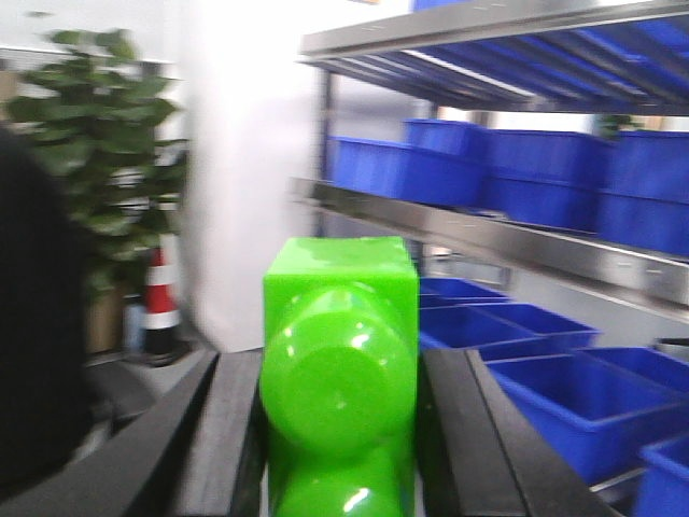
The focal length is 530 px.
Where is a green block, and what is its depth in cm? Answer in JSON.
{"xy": [339, 345], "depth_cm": 8.5}
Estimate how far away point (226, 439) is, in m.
0.08
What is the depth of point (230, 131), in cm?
197.0
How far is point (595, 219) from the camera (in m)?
1.83
